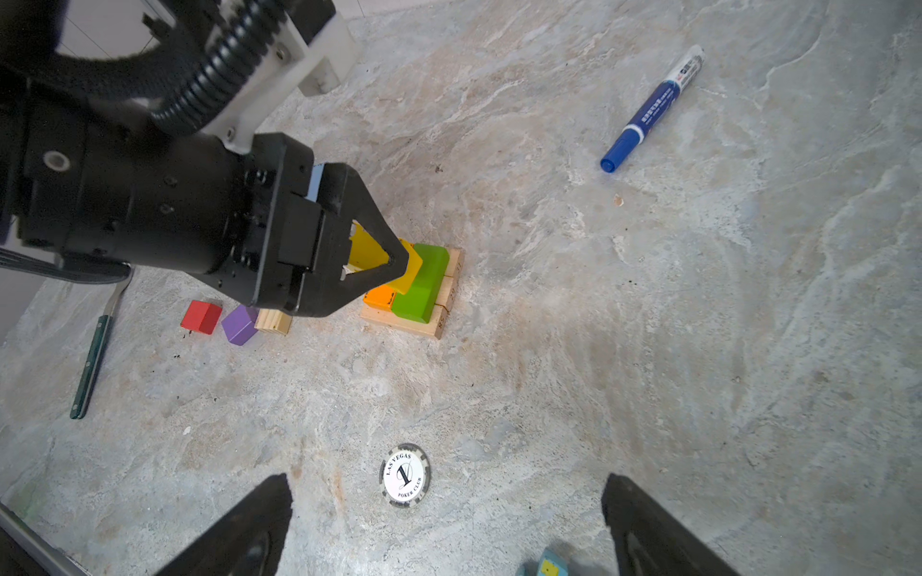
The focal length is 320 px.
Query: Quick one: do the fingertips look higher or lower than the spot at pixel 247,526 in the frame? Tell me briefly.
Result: In the frame, the fingertips appear higher than the spot at pixel 247,526.
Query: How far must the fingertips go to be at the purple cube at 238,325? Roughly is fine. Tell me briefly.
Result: The purple cube at 238,325 is 311 mm away.
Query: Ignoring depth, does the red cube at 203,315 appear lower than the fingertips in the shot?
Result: No.
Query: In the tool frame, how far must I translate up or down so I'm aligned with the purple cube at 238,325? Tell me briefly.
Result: You'd move 71 mm down.
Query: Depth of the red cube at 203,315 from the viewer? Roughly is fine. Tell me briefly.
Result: Around 346 mm.
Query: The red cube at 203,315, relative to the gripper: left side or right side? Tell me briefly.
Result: I'm going with left.
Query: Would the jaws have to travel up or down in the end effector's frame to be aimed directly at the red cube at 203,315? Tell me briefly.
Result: The gripper should go down.
